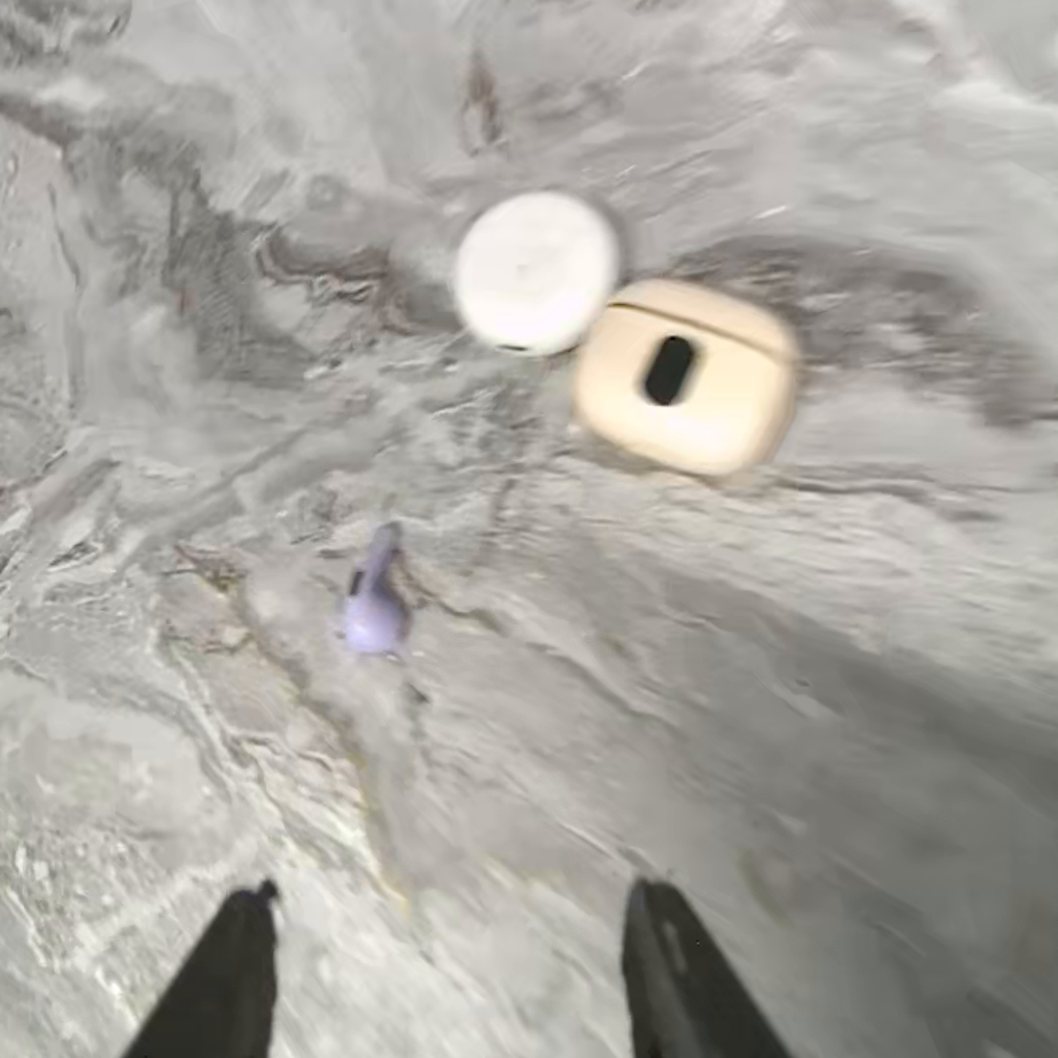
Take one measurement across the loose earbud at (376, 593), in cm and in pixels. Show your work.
Actual span ≈ 3.3 cm
Edge pixels: (376, 532), (376, 654)
Span in the image = 654 - 532 = 122 px
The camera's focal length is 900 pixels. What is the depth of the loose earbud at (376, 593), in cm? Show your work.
Depth = focal length · actual span / span in the image = 900 · 3.3 / 122 = 24.3 cm
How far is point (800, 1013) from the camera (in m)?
0.181
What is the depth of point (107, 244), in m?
0.338
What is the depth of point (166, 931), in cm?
22.2
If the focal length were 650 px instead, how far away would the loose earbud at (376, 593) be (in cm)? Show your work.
Depth = focal length · actual span / span in the image = 650 · 3.3 / 122 = 17.6 cm
